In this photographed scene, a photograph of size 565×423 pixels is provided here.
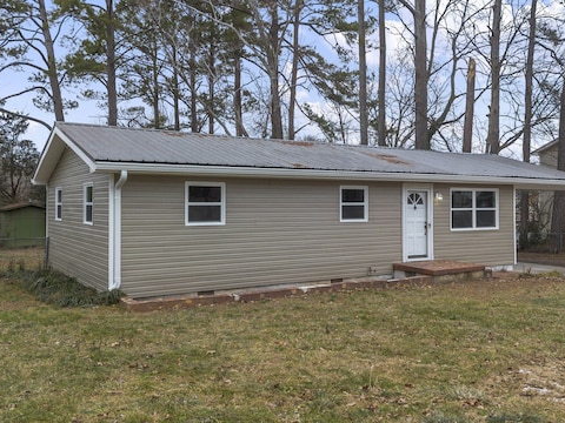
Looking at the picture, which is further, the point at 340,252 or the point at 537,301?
the point at 340,252

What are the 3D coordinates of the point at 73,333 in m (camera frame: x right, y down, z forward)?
(-2.60, 1.51, 5.98)

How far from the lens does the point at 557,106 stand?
752 inches

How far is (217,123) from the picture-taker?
2336 centimetres

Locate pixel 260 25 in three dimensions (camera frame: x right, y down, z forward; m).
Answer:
(-0.86, -7.37, 19.13)

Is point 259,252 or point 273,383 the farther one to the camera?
point 259,252

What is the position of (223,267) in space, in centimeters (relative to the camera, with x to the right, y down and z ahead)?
(-108, 101, 877)

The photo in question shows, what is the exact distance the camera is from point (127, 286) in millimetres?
7887

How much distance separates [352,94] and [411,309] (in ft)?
50.3

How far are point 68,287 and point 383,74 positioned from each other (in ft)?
53.5

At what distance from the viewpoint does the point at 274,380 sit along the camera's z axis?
4347 millimetres

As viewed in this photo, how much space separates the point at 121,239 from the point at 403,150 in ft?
28.9

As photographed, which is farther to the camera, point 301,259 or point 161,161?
point 301,259

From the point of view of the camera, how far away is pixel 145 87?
21.5 metres

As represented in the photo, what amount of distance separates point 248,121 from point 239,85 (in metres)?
2.58

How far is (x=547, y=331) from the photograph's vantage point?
6148mm

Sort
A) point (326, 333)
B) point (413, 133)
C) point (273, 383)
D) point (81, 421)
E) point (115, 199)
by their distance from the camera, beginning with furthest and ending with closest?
point (413, 133)
point (115, 199)
point (326, 333)
point (273, 383)
point (81, 421)

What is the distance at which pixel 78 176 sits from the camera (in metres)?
9.95

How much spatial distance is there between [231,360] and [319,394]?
125 cm

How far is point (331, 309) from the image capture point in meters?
7.47

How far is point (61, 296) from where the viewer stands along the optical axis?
326 inches

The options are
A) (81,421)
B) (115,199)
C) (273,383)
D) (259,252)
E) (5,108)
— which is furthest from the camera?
(5,108)

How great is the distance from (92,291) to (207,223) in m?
2.30
